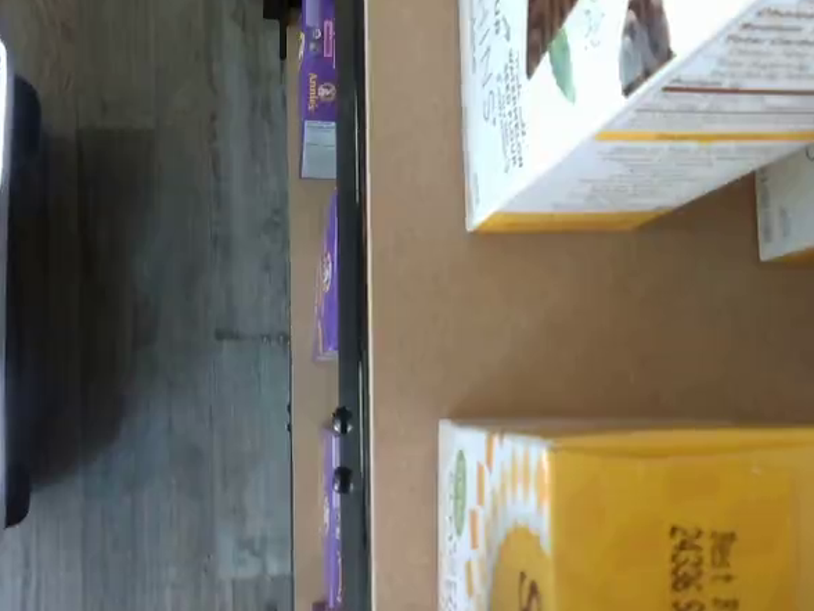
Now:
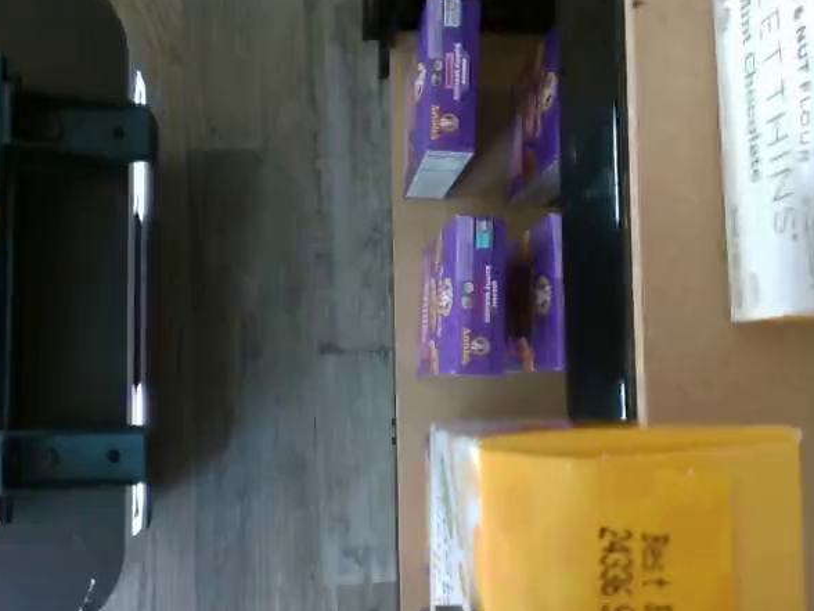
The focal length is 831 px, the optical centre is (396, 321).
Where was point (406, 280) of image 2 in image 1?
[303, 263]
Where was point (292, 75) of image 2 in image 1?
[189, 53]
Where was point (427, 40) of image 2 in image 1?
[305, 8]
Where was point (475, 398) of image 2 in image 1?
hidden
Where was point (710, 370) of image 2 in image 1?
[443, 282]
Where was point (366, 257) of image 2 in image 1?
[265, 240]
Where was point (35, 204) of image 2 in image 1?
out of view
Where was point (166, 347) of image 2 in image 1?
[53, 332]
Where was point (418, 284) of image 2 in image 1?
[315, 267]
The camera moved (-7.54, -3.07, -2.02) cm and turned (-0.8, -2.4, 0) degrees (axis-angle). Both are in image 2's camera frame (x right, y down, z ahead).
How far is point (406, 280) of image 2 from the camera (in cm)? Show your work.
Same point in image 1: (303, 263)
Lens distortion: small
Without the rotation = (303, 263) rotated by (0.8, 2.4, 0) degrees = (338, 252)
Parallax in x = 338 - 406 = -68 px
Pixels from centre = 338 - 396 = -58 px
Depth = (focal length · move right - pixels from centre · move ahead) / parallax = (831 · (-7.54) - (-58) · (-2.02)) / (-68) = (-6265.74 - 117.16) / (-68) = -6382.9 / (-68) = 93.9 cm
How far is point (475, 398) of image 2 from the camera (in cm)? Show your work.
Same point in image 1: hidden, so can't triangulate
Depth ≈ 93.6 cm
